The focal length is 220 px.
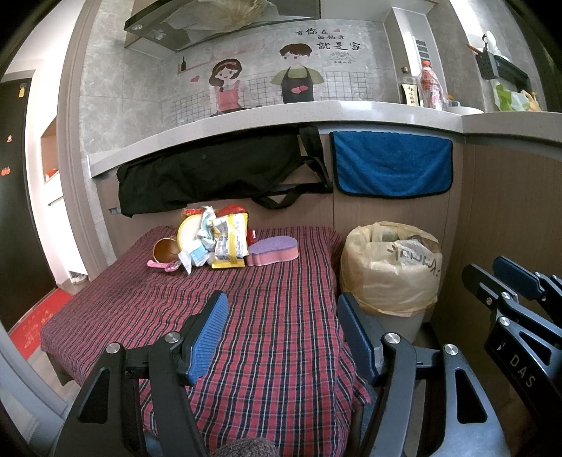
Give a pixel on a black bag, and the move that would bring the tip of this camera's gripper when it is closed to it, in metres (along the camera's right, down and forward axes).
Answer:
(217, 175), offset (-0.169, -0.198, 0.413)

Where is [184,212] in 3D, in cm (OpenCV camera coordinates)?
(-20.9, -5.4, 43.2)

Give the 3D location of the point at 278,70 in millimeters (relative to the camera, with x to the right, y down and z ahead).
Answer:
(-15, -866, 876)

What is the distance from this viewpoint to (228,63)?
0.88 m

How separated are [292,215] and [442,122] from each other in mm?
504

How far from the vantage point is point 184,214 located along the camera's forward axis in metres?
0.43

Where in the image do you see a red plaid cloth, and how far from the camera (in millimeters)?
(267, 316), 292 millimeters

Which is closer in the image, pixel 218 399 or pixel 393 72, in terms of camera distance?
pixel 218 399

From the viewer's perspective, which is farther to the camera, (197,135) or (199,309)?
(197,135)

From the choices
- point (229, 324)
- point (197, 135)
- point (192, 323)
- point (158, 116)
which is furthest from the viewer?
point (158, 116)

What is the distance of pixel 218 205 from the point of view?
1.999 ft

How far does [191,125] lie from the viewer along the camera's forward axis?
0.50 m

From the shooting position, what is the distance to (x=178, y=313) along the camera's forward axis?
0.30m

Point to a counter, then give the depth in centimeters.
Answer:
(281, 109), 45.7 centimeters

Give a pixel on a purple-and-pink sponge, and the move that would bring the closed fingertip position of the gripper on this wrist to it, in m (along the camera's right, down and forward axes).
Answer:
(274,249), offset (-0.014, -0.010, 0.294)

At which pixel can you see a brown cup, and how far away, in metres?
(167, 250), 0.440 metres

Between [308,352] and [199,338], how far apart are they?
0.19 m

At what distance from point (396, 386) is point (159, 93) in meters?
1.53

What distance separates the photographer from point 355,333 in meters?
0.08

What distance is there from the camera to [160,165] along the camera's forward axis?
56.6 cm

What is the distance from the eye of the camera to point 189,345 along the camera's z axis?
0.228 feet

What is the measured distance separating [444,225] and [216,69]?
131.1 centimetres

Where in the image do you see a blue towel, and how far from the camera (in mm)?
[391,163], 475 mm
